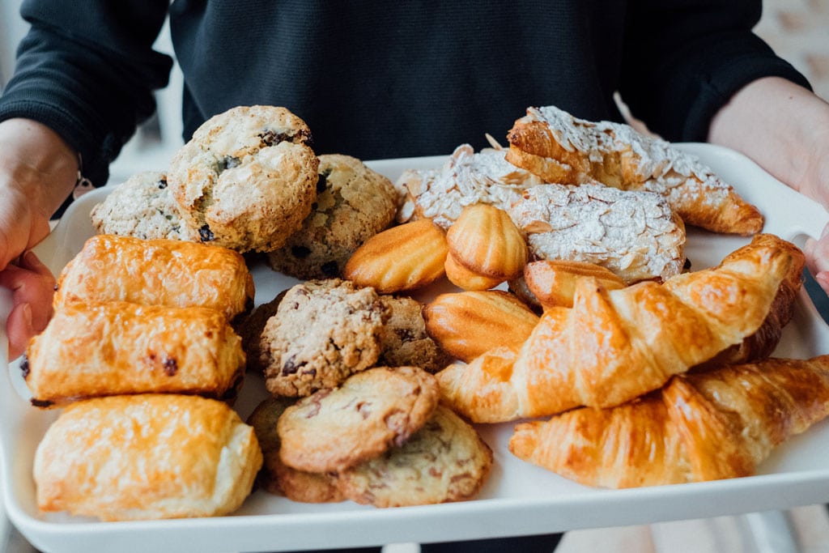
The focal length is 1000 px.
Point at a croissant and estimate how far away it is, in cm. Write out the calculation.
Pixel: (626, 339)
Edges: (454, 406), (797, 265)
Size in pixels = √((797 - 454)² + (406 - 265)²) = 371 px
True size ≈ 16.2 cm
Depth = focal length · true size / size in pixels = 1000 · 16.2 / 371 = 43.7 cm
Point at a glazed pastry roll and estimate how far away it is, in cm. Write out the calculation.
Pixel: (146, 458)
Edges: (34, 463), (261, 453)
Size in pixels = √((261 - 34)² + (463 - 453)²) = 227 px
True size ≈ 9.4 cm
Depth = focal length · true size / size in pixels = 1000 · 9.4 / 227 = 41.4 cm
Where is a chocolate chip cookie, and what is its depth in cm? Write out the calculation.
Pixel: (356, 418)
Edges: (280, 451), (436, 384)
Size in pixels = √((436 - 280)² + (451 - 384)²) = 170 px
True size ≈ 7.3 cm
Depth = focal length · true size / size in pixels = 1000 · 7.3 / 170 = 42.9 cm
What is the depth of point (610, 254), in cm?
52.1
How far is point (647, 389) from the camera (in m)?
0.432
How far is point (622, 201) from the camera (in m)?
0.545
